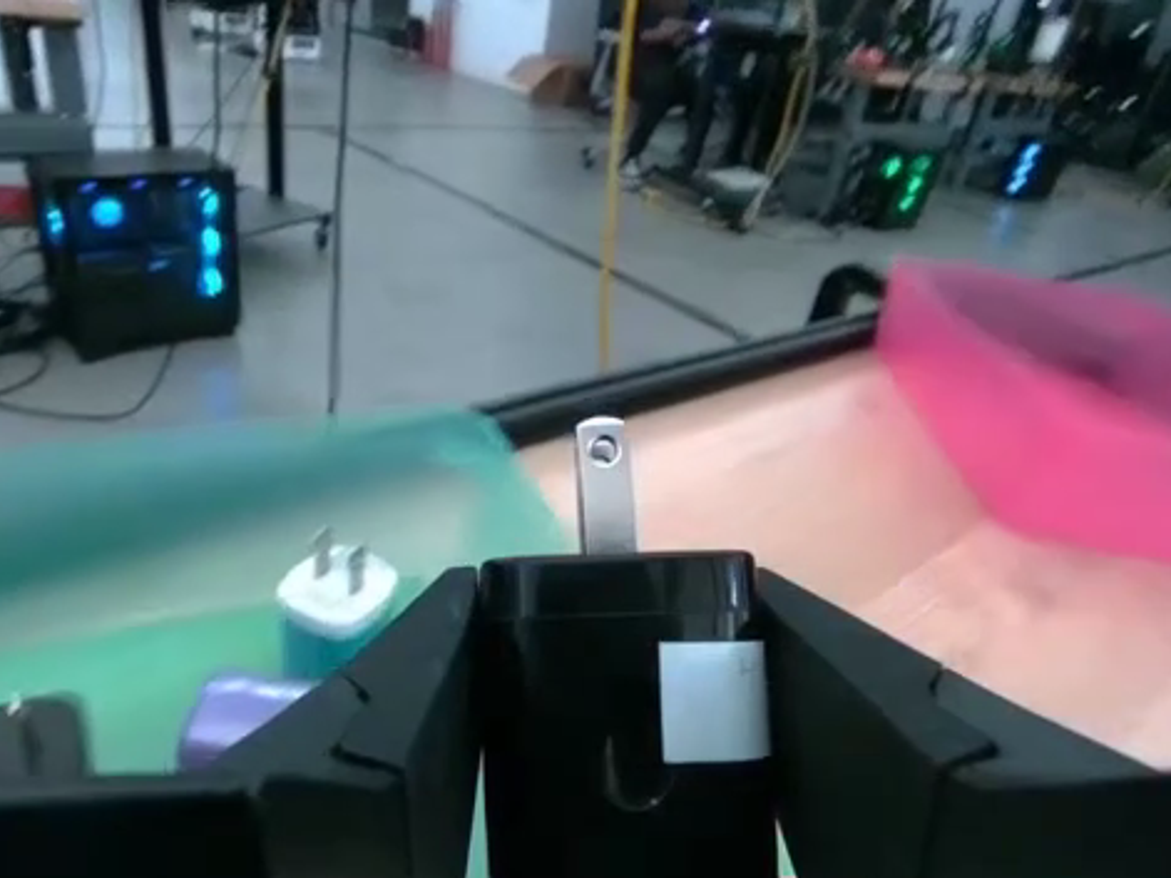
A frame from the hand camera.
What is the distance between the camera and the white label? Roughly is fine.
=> 3 inches
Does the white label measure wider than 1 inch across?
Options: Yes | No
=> No
